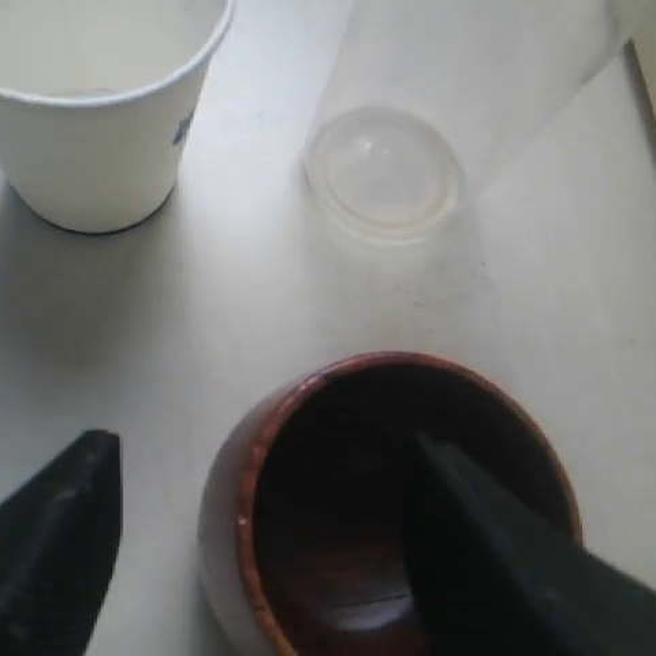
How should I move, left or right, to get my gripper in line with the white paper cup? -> left
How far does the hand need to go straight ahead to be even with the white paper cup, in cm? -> 5.2
